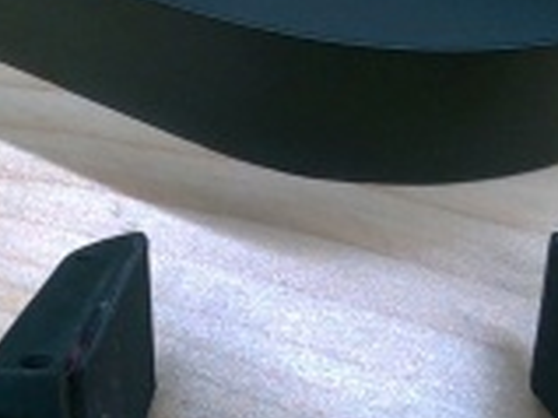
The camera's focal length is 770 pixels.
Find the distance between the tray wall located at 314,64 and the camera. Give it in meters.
0.105 m.

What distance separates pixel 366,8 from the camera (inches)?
5.7 in.

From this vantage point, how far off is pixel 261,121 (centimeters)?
11.8 cm.

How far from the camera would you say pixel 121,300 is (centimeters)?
8.0 cm.

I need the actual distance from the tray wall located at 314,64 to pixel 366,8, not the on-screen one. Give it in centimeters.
4.5 cm.

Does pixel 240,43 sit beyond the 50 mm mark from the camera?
Yes.

